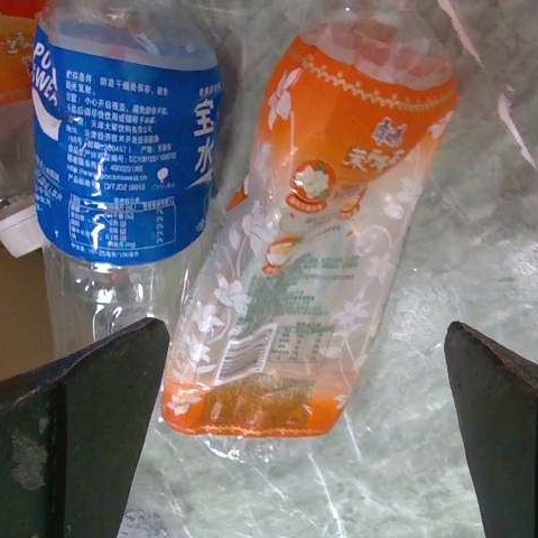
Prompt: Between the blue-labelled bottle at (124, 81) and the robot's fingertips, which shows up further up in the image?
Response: The blue-labelled bottle at (124, 81).

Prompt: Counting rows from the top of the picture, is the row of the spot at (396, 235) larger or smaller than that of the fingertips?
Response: Smaller.

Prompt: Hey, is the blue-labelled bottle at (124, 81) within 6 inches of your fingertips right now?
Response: Yes.

